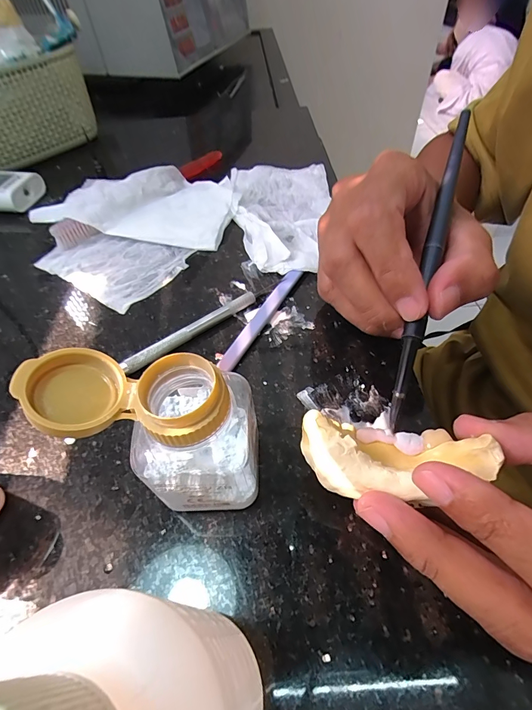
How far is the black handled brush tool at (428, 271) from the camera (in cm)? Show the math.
Opposite edges: (468, 108), (390, 427)
True span across the line of sight: about 14.8 cm
Apparent span = sqrt((468 - 390)^2 + (427 - 108)^2) = 328 px
Focal length: about 350 px
Depth = focal length * true span / apparent span = 350 * 14.8 / 328 = 15.8 cm
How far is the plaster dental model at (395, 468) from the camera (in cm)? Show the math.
Opposite edges: (300, 449), (496, 478)
True span across the line of sight: about 7.2 cm
Apparent span = sqrt((496 - 300)^2 + (478 - 449)^2) = 198 px
Depth = focal length * true span / apparent span = 350 * 7.2 / 198 = 12.7 cm
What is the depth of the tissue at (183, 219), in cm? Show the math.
Opposite edges: (35, 262), (328, 204)
True span across the line of sight: about 23.6 cm
Apparent span = sqrt((328 - 35)^2 + (262 - 204)^2) = 299 px
Depth = focal length * true span / apparent span = 350 * 23.6 / 299 = 27.6 cm
